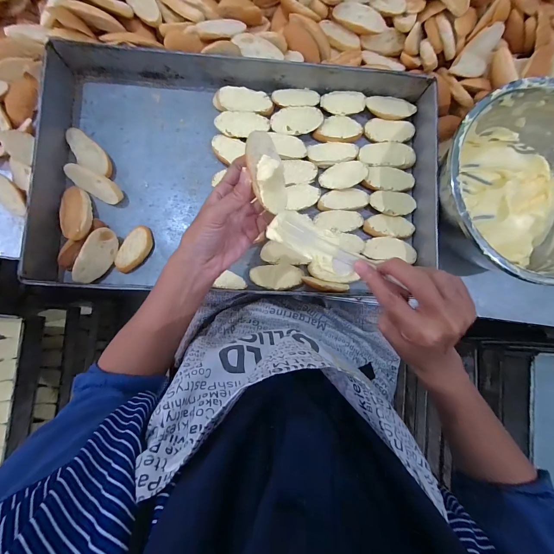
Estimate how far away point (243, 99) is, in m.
0.459
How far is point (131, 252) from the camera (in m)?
0.433
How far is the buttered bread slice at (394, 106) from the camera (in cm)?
47.5
